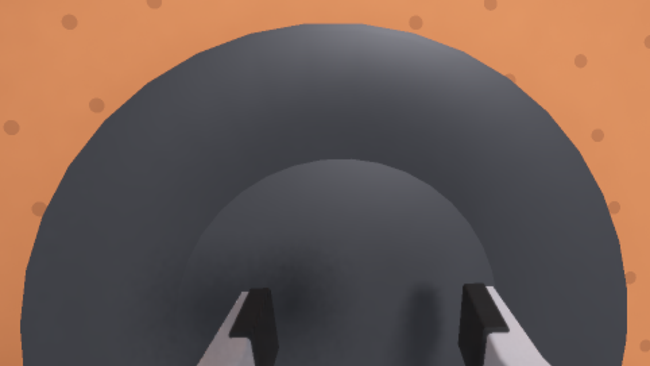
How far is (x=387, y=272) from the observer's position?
142 millimetres

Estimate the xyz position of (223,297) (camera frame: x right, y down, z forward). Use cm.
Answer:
(-4.0, 4.7, 14.3)

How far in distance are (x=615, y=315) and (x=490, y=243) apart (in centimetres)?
5.7

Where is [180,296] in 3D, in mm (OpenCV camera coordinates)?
(-57, 46, 143)

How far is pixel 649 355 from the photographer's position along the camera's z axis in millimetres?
146

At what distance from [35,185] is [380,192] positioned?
0.14 metres

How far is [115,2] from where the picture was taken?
144 millimetres

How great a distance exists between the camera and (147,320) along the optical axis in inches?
5.53

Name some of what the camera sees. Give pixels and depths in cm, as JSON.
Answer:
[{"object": "plate", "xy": [327, 220], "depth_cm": 14.1}]

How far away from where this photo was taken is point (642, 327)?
145 mm

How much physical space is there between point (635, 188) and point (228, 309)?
184 mm

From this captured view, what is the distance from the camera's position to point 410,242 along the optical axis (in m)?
0.14

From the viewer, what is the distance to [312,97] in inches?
5.23

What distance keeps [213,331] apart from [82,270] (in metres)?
0.05

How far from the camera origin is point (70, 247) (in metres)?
0.13
